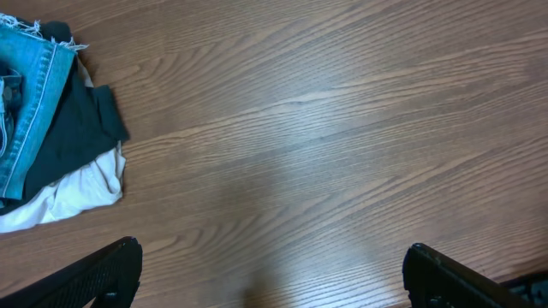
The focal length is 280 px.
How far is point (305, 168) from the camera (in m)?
0.443
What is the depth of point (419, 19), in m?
0.444
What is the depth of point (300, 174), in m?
0.443
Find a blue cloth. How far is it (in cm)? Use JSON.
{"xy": [32, 56], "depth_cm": 35.9}
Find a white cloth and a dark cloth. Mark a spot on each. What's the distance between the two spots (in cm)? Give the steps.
White cloth: at (88, 188), depth: about 40.9 cm
Dark cloth: at (86, 132), depth: about 39.6 cm
Difference across the image: about 8.3 cm
Depth difference = 40.9 - 39.6 = 1.3 cm
Distance = sqrt(difference across the image^2 + depth difference^2) = sqrt(8.3^2 + 1.3^2) = 8.4 cm
